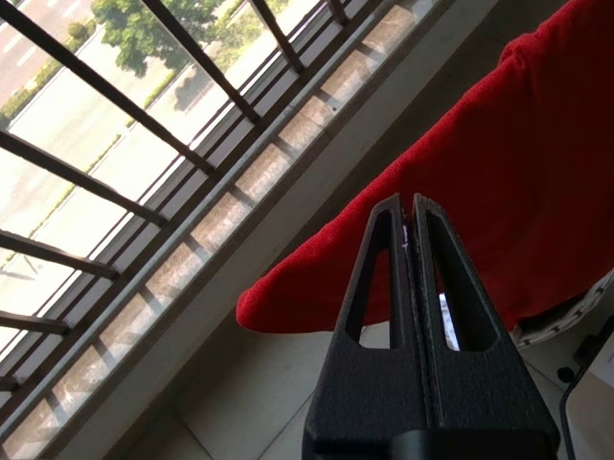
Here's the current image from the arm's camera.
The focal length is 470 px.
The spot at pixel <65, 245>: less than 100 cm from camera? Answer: yep
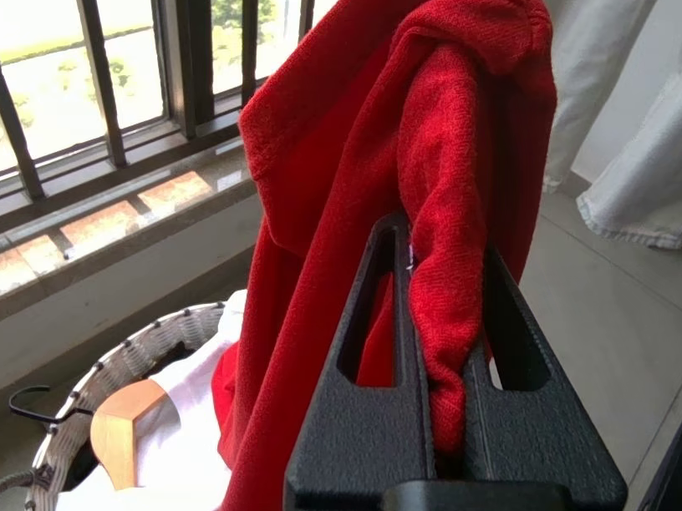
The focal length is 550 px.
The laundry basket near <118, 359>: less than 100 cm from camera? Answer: yep
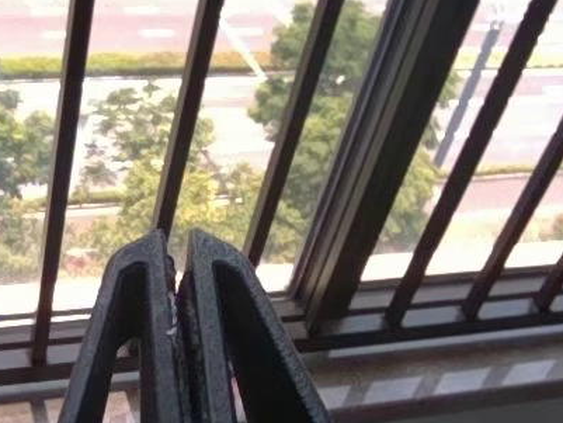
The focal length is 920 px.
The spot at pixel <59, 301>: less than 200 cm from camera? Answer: yep
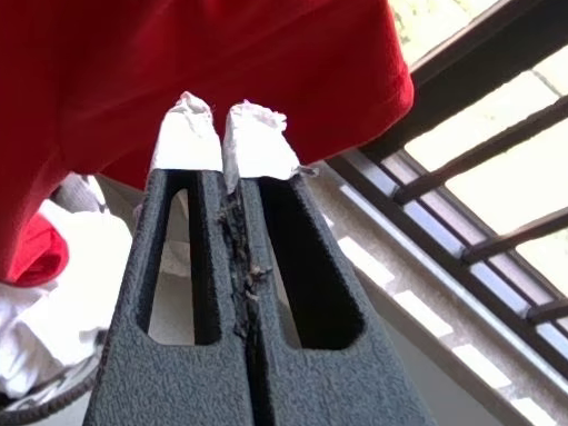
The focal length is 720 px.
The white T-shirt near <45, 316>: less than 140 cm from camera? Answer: yep
